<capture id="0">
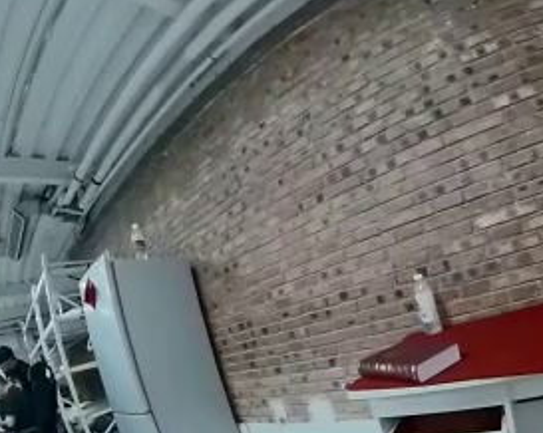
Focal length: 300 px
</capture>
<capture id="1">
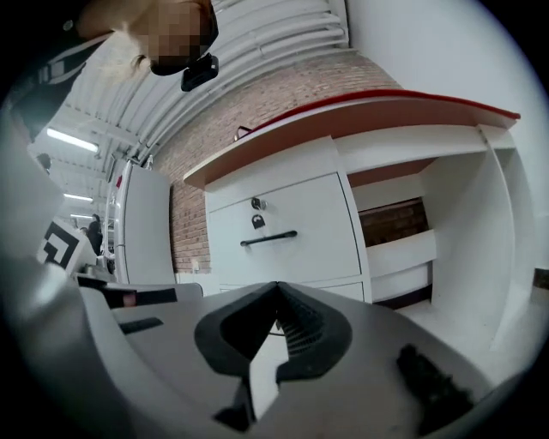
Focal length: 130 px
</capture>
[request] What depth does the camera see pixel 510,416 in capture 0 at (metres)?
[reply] 0.39 m
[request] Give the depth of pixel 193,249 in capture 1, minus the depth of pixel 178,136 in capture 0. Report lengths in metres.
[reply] -1.15 m
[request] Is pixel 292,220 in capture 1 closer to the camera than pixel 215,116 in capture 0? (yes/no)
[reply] yes
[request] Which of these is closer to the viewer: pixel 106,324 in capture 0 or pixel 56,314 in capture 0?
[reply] pixel 106,324 in capture 0
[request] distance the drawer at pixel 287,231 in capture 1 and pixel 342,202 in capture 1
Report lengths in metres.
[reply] 0.10 m
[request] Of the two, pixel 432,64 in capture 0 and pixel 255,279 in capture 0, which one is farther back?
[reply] pixel 255,279 in capture 0
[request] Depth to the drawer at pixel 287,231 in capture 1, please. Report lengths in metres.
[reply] 0.23 m
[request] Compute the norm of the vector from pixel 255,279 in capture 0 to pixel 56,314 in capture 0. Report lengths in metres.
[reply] 1.95 m
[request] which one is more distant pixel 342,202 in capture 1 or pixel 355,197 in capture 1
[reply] pixel 355,197 in capture 1
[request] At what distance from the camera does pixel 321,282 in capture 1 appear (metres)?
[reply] 0.20 m
